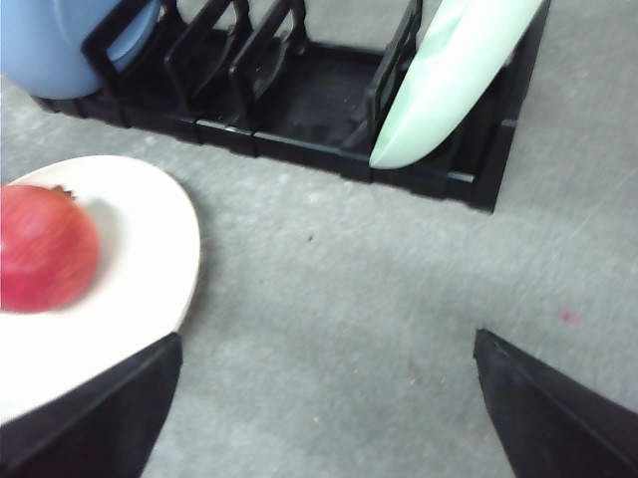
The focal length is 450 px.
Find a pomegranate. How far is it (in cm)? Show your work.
Position in the image: (45, 250)
Opposite edges: (50, 187), (50, 310)
Apparent size = 310 − 187 = 123 px
Real size ≈ 7.4 cm
Distance = focal length × real size ÷ apparent size = 450 × 7.4 ÷ 123 = 27.1 cm
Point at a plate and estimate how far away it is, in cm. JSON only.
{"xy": [151, 259], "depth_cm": 31.1}
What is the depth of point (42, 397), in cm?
27.2
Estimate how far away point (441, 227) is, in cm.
29.0
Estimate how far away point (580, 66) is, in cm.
34.0
